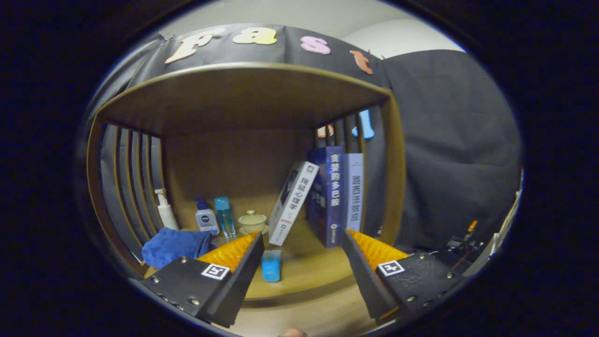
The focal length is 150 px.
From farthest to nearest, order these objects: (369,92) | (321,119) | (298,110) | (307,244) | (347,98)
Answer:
(321,119) > (307,244) > (298,110) > (347,98) > (369,92)

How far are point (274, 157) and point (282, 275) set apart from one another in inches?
15.45

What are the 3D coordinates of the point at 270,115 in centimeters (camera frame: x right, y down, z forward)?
(-7.8, -16.4, 33.7)

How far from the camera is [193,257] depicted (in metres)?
0.19

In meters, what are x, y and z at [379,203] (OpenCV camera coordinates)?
(0.453, 0.195, 0.822)

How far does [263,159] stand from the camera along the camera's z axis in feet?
1.57

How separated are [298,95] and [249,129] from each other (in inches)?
10.53

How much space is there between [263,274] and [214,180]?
349mm

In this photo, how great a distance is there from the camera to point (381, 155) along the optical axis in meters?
0.77

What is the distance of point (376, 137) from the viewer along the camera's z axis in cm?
74.3

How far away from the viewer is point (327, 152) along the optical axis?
305 mm

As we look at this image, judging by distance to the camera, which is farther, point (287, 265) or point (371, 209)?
point (371, 209)

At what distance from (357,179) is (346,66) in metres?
0.82

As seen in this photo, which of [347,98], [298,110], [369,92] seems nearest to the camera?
[369,92]

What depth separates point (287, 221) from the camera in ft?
1.11

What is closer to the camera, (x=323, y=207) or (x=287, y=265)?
(x=287, y=265)

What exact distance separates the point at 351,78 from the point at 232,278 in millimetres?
290

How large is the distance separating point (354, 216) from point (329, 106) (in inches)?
10.63

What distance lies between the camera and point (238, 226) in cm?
44.7

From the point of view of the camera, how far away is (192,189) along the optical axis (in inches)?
15.59

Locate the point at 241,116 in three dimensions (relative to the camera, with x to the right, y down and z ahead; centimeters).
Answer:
(-14.5, -15.9, 31.7)

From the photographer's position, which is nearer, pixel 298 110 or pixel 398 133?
pixel 398 133

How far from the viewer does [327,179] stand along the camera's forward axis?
30.7cm
